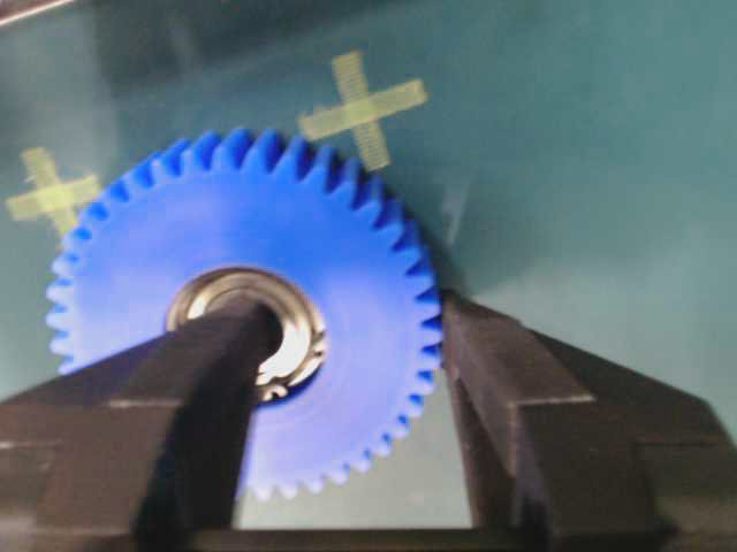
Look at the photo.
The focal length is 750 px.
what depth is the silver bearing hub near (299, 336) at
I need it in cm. 15.9 cm
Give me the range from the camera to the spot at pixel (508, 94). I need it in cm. 15.6 cm
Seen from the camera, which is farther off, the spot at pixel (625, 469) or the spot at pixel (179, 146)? The spot at pixel (179, 146)
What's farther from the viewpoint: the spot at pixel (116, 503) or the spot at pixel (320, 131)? The spot at pixel (320, 131)
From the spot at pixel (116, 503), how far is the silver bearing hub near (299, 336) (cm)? 8.2 cm
